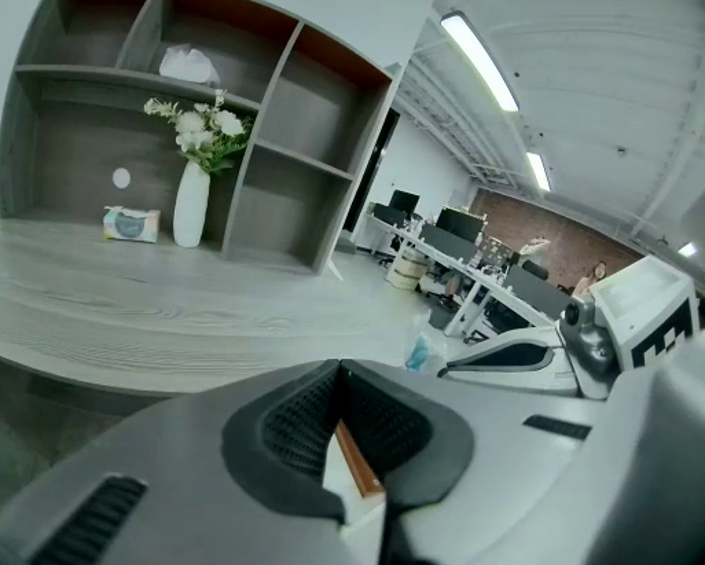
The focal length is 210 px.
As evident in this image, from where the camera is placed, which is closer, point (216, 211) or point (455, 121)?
point (216, 211)

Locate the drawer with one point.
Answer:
(355, 468)

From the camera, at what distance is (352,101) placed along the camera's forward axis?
44.4 centimetres

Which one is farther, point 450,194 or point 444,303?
point 450,194

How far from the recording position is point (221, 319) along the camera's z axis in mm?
278

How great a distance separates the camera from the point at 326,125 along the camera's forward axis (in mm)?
454

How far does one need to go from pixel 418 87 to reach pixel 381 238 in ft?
8.82

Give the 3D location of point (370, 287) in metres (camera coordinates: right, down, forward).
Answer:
(0.230, 0.073, 2.671)

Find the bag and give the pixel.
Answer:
[417, 353]

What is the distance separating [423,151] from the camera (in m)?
3.57

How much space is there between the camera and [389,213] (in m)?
3.16

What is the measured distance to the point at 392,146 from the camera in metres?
3.24

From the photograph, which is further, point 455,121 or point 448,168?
point 448,168

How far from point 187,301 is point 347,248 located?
3318 mm

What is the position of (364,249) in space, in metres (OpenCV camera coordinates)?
(0.245, -0.641, 4.004)

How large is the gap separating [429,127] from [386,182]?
127.6cm

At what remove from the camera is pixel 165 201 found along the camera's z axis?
0.37 metres

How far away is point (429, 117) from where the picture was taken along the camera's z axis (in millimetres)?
2867

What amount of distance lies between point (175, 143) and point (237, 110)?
0.18m
